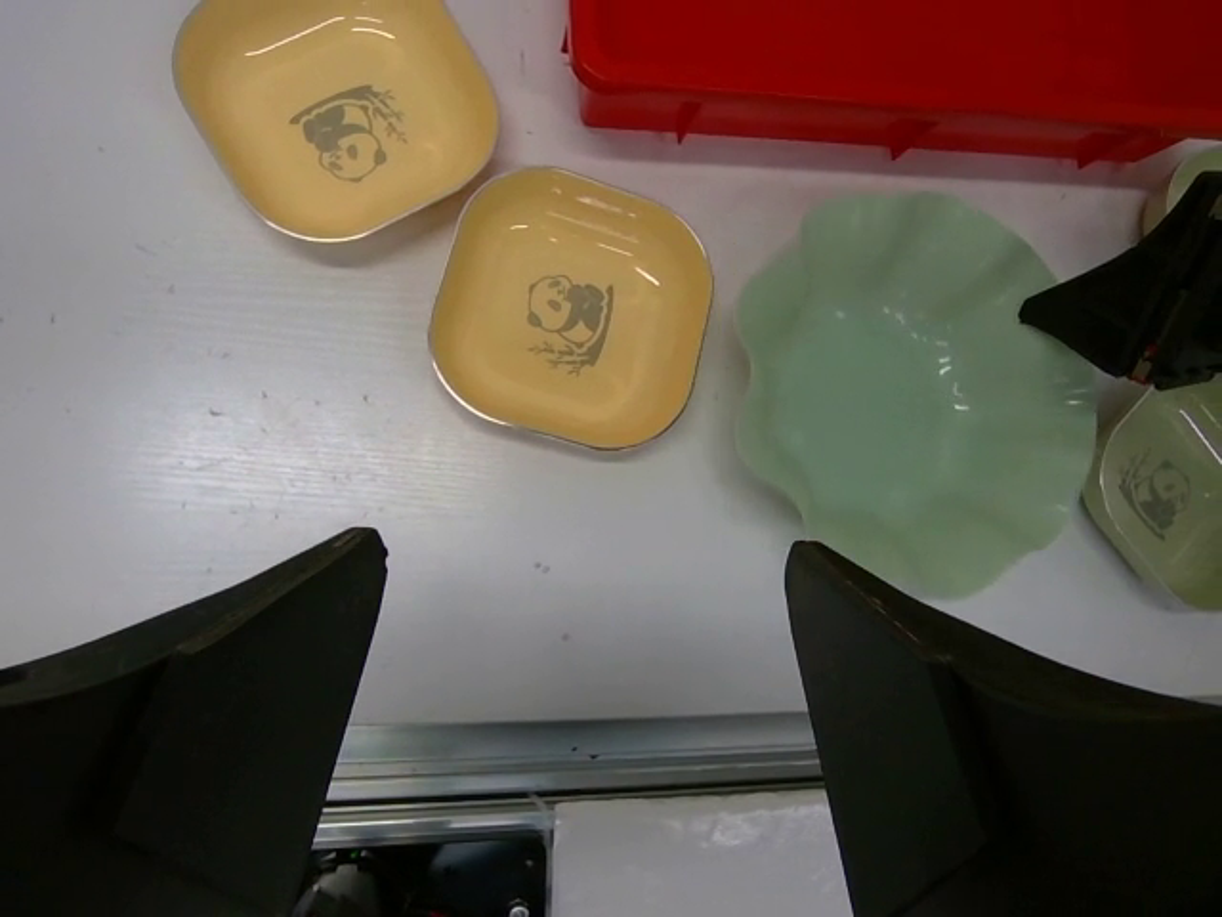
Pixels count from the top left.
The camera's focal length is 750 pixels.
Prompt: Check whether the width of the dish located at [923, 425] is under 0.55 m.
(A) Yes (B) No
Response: A

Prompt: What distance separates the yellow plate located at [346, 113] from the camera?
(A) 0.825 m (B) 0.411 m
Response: B

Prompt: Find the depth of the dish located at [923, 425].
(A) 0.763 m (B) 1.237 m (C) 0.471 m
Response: C

